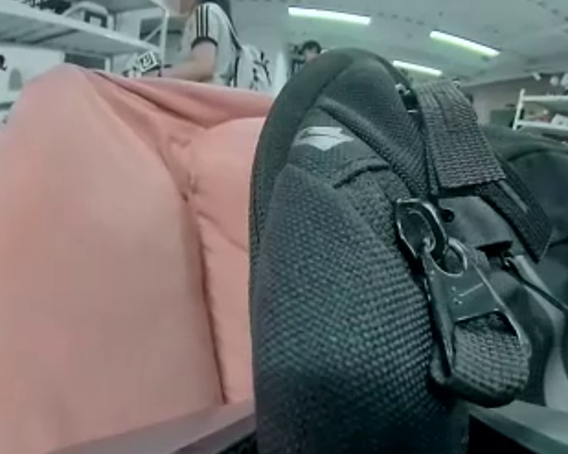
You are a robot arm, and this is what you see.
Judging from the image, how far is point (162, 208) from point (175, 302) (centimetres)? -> ~5.6 centimetres
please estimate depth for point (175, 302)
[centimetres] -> Its depth is about 16.4 centimetres.
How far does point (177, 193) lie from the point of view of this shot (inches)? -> 7.3 inches or so.
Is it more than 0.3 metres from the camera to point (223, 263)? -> No
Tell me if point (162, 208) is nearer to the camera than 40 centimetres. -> Yes
